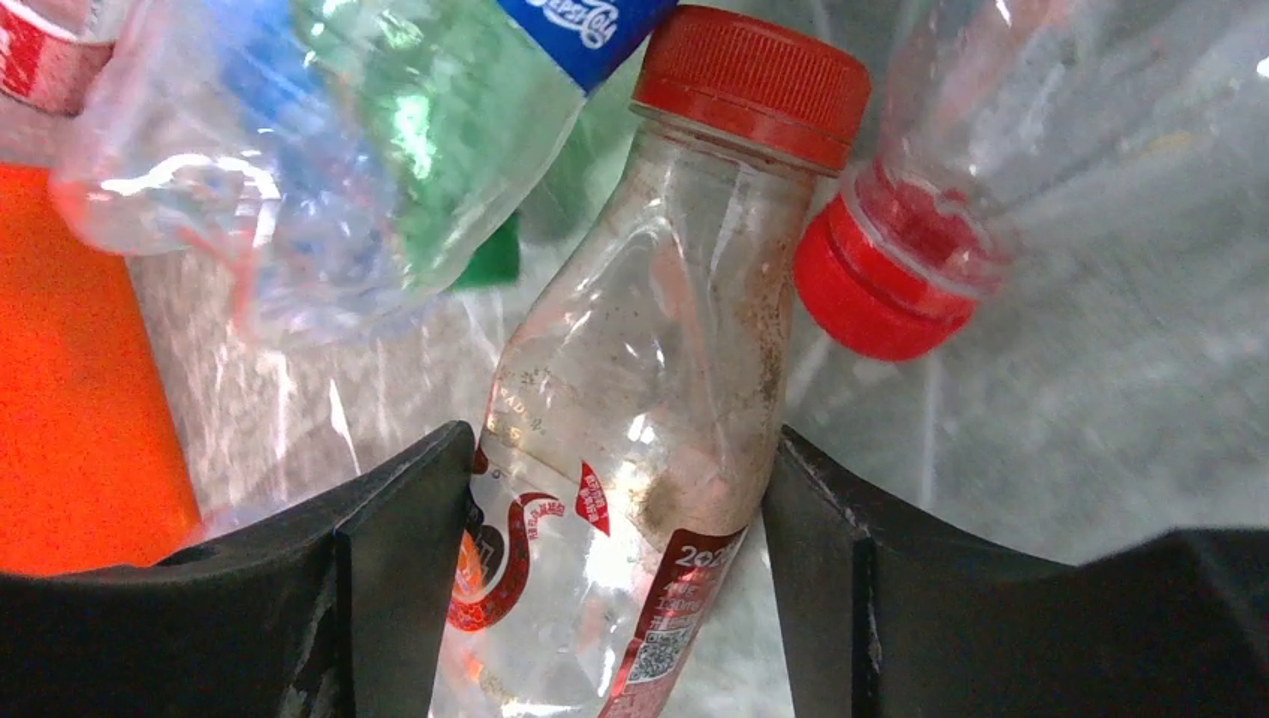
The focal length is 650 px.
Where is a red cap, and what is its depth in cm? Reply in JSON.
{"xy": [742, 75], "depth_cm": 9.4}
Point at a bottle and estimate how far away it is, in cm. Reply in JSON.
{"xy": [636, 395], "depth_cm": 10.8}
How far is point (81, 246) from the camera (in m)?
0.327
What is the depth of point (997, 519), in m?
0.129
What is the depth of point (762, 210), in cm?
10.4
